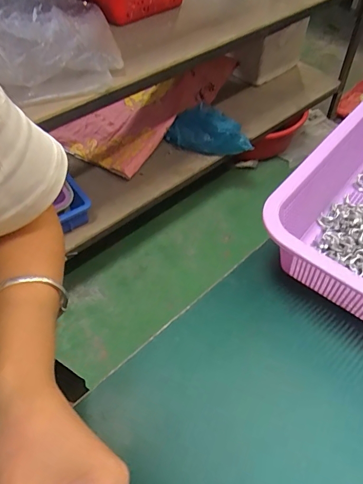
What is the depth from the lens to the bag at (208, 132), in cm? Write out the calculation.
Edge pixels: (173, 122), (252, 148)
True span across the view ~ 27.5 cm
Apparent span = sqrt((252 - 173)**2 + (148 - 122)**2) = 83 px
Focal length ~ 380 px
Distance = focal length * true span / apparent span = 380 * 27.5 / 83 = 125.9 cm
